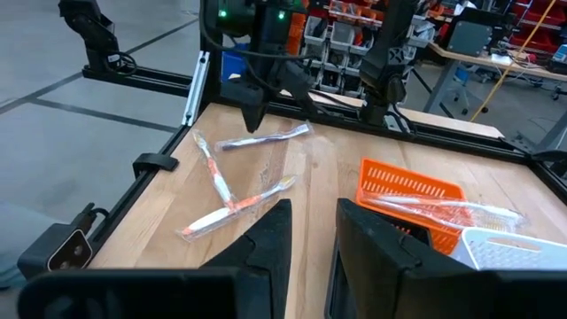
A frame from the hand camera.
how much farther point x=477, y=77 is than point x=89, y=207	3.3 m.
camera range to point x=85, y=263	0.3 m.
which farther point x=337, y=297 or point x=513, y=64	Point x=513, y=64.
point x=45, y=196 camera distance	1.3 m.
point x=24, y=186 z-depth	1.4 m.
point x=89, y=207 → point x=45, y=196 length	1.4 m.
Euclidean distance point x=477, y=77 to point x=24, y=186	4.5 m.
